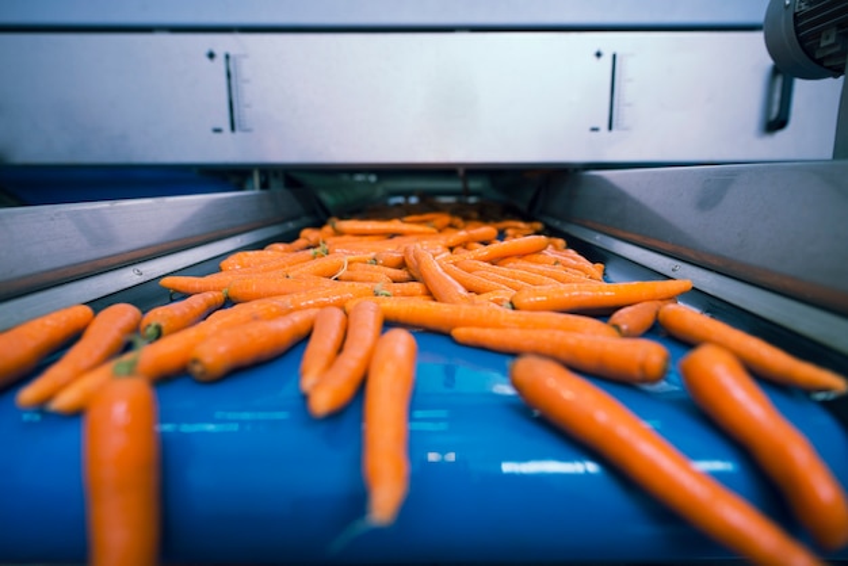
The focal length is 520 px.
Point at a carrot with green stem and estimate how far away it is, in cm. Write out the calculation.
Pixel: (481, 316)
Endpoints: (346, 308), (617, 335)
Size in pixels = √((617 - 346)² + (335 - 308)²) = 272 px
True size ≈ 19.0 cm
Depth = focal length × true size / size in pixels = 520 × 19.0 / 272 = 36.3 cm
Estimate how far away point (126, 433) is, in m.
0.226
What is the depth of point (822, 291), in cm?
31.9
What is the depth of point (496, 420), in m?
0.267
